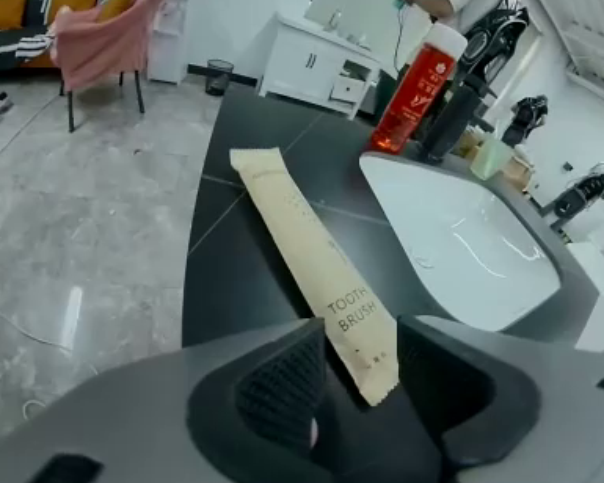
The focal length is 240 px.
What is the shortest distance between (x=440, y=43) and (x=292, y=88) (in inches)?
78.63

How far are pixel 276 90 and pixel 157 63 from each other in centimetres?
106.6

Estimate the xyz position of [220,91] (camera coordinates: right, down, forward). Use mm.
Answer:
(-783, -1286, 1868)

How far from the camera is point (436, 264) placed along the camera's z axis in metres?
0.231

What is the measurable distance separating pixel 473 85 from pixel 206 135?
158.3cm

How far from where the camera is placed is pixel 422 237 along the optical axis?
0.252 meters

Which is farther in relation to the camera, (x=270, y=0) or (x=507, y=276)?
(x=270, y=0)

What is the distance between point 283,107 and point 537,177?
5463mm

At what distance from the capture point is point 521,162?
2010mm

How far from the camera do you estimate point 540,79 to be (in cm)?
213.9

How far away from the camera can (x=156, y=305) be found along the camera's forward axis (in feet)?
2.695

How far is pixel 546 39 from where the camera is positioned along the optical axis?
158.1cm

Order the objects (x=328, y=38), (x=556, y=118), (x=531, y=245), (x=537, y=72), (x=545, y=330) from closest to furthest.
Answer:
(x=545, y=330) → (x=531, y=245) → (x=328, y=38) → (x=537, y=72) → (x=556, y=118)

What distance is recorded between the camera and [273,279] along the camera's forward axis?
169 millimetres

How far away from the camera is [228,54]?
189.6cm

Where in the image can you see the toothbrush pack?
(312,259)

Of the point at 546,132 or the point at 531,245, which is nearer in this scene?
the point at 531,245

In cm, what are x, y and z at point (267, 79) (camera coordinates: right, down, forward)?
(-35.6, -136.5, 177.7)
